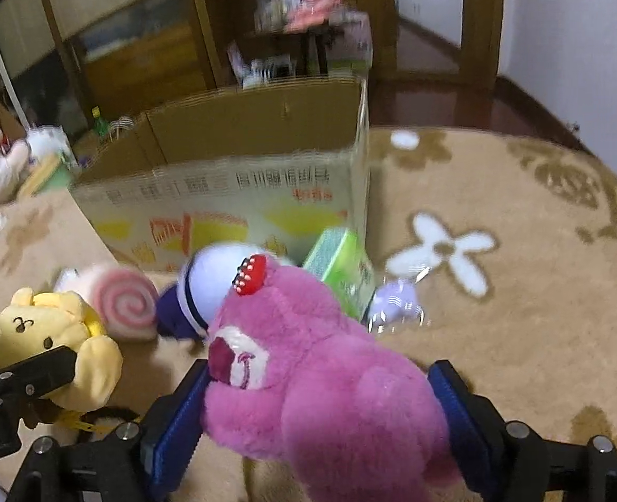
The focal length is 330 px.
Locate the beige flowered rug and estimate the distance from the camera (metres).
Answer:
[562, 297], 0.199 metres

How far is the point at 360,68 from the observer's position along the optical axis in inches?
52.58

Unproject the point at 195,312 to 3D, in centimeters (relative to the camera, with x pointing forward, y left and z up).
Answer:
(20.0, 7.4, -3.9)

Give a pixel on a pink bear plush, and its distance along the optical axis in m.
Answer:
(324, 392), 0.079 m

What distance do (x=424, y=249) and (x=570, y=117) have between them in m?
1.510

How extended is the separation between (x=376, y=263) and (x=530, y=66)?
1.850 m

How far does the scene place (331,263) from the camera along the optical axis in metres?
0.191

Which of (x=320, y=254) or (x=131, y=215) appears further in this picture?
(x=131, y=215)

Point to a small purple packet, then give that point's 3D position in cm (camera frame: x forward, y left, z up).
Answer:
(396, 305), at (21.8, -6.1, -3.7)

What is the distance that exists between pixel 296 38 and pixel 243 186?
143.4 cm

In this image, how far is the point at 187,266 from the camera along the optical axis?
0.215m

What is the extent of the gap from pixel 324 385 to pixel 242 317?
35 mm

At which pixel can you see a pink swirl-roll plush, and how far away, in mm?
(123, 302), 212 mm

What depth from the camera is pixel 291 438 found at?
76 millimetres

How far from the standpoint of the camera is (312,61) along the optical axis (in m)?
1.340

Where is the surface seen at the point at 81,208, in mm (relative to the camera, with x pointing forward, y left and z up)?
(237, 201, 42)

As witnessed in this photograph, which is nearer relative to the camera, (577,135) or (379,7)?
(577,135)

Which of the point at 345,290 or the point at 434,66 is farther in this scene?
the point at 434,66

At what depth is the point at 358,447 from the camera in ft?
0.225

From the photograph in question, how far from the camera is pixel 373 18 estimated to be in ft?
4.701

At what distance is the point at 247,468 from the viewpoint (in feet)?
0.541
